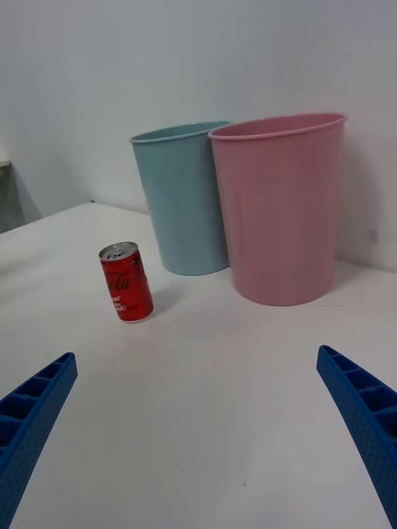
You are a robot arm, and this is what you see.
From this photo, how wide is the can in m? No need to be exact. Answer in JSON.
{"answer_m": 0.05}
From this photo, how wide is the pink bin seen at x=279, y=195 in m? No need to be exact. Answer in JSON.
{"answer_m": 0.14}
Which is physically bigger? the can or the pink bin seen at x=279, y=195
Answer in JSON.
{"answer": "pink bin"}
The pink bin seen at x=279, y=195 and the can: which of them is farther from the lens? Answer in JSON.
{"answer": "can"}
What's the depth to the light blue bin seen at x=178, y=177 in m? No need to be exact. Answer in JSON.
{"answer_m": 0.46}
